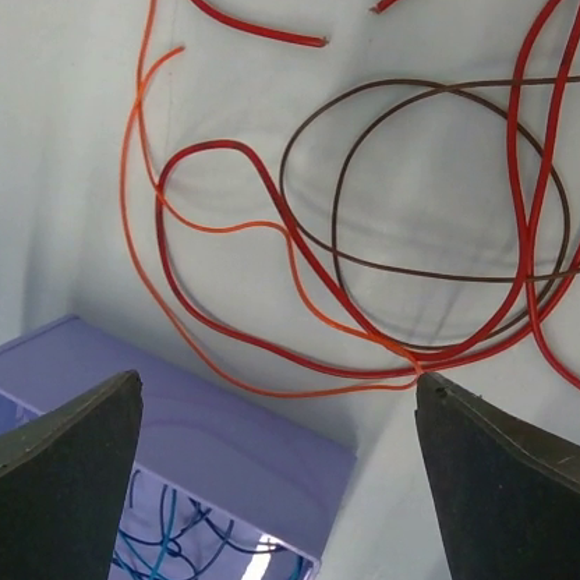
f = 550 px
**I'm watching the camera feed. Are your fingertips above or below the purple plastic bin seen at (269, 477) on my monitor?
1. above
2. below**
1

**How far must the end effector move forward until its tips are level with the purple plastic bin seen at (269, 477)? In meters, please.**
0.009 m

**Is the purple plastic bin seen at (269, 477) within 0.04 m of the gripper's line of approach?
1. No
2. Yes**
1

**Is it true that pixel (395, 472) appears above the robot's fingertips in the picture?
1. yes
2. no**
2

